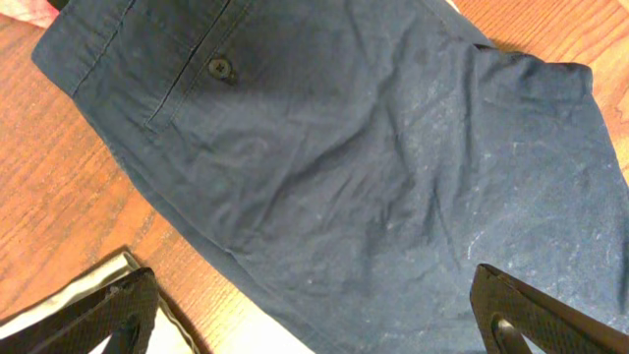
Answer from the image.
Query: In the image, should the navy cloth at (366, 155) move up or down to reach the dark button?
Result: up
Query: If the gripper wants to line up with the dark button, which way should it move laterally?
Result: left
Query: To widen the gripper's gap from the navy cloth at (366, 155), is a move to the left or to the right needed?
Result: left
